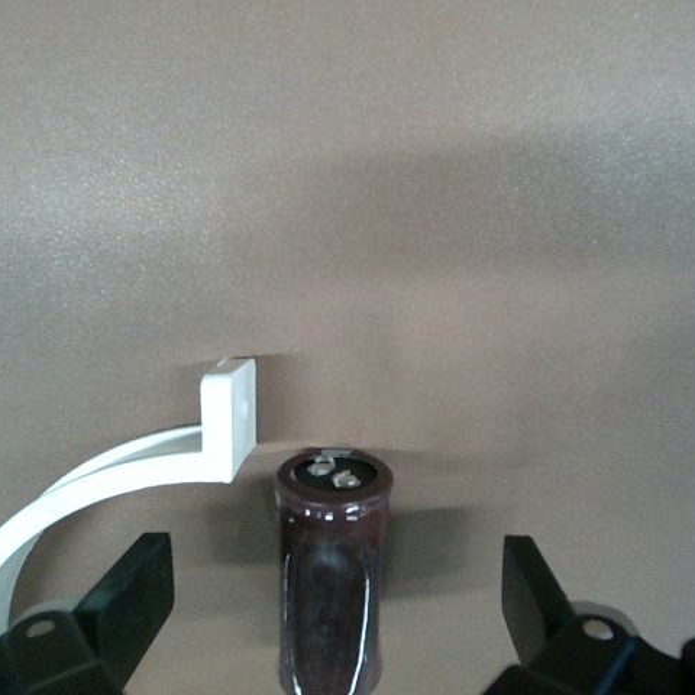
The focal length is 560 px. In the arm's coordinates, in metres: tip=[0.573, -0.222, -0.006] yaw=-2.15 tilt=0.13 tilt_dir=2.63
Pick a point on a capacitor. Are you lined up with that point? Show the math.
Capacitor: at (333, 578)
Spot straight below the gripper: (337, 565)
Gap right in the picture ≈ 0.001 m
Gap up in the picture ≈ 0.015 m (measured in the arm's xy plane; from this camera angle, the point appears below the landing spot)
Picture right, in the arm's axes = (cos(yaw), sin(yaw)) = (cos(-2.15), sin(-2.15)) = (-0.547, -0.837)
Picture up, in the arm's axes = (-sin(yaw), cos(yaw)) = (0.837, -0.547)
Move = gap right × picture right + gap up × picture up = 0.001 × (-0.547, -0.837) + 0.015 × (0.837, -0.547) = (0.012, -0.009) m
New position = tip + move = (0.573, -0.222) + (0.012, -0.009) = (0.585, -0.231) m
Length of the move = √(0.012² + (-0.009)²) = 0.015 m
Lined up (within 0.02 m)? 0.015 < 0.02, so yes
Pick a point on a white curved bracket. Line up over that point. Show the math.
White curved bracket: at (120, 472)
Spot straight below the gripper: (337, 565)
Gap right in the picture ≈ -0.048 m
Gap up in the picture ≈ 0.041 m
Picture right, in the arm's axes = (cos(yaw), sin(yaw)) = (cos(-2.15), sin(-2.15)) = (-0.547, -0.837)
Picture up, in the arm's axes = (-sin(yaw), cos(yaw)) = (0.837, -0.547)
Move = gap right × picture right + gap up × picture up = -0.048 × (-0.547, -0.837) + 0.041 × (0.837, -0.547) = (0.061, 0.018) m
New position = tip + move = (0.573, -0.222) + (0.061, 0.018) = (0.634, -0.204) m
Length of the move = √(0.061² + 0.018²) = 0.064 m
Lined up to begin with (within 0.02 m)? 0.064 ≥ 0.02, so no
